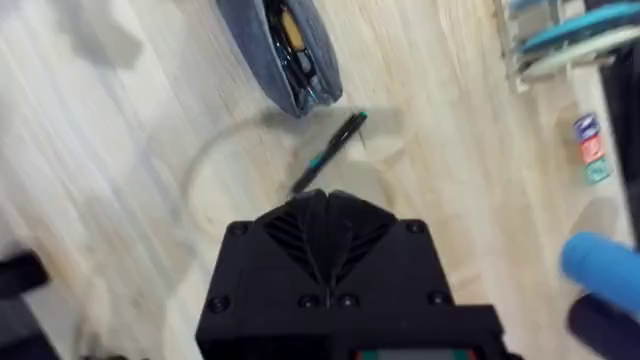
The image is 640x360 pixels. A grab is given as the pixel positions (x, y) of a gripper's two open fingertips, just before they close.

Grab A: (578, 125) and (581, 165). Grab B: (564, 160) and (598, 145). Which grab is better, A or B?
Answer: B

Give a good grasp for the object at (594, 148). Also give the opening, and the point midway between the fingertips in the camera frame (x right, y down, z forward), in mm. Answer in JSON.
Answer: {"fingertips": [[558, 154], [594, 110]], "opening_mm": 72, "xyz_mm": [326, -54, 473]}

